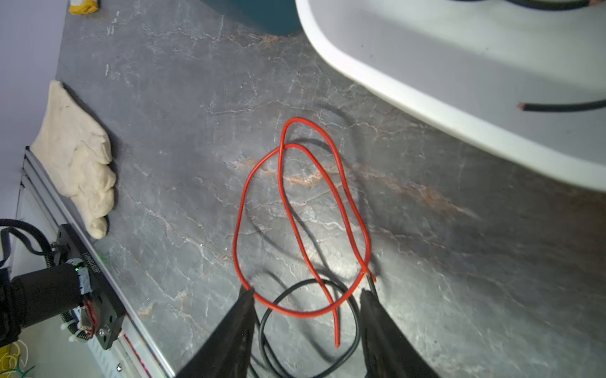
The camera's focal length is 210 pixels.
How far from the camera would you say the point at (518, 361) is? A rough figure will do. 11 centimeters
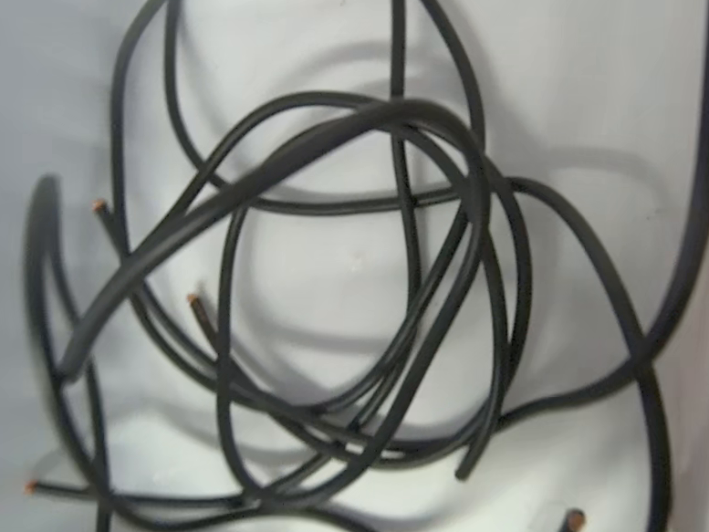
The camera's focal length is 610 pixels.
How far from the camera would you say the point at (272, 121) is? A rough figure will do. 16 centimeters
